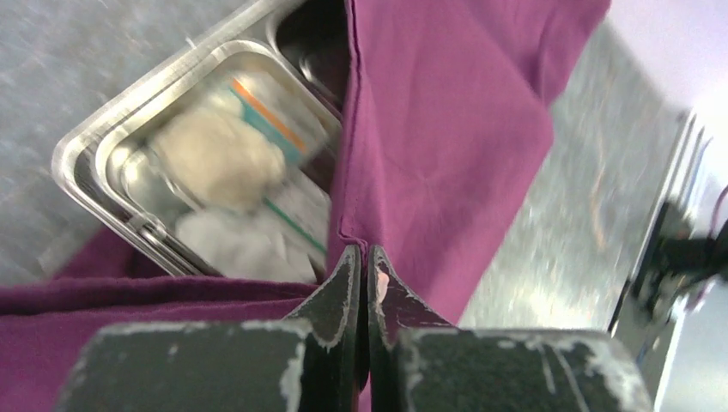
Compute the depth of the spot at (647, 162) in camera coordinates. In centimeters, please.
approx. 59.3 centimeters
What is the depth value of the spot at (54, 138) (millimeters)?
approx. 266 millimeters
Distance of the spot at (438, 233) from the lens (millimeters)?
approx. 348 millimeters
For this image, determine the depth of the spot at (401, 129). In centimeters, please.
approx. 34.9 centimeters
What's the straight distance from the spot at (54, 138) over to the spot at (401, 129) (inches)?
approx. 10.7 inches
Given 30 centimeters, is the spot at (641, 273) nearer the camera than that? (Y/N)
N
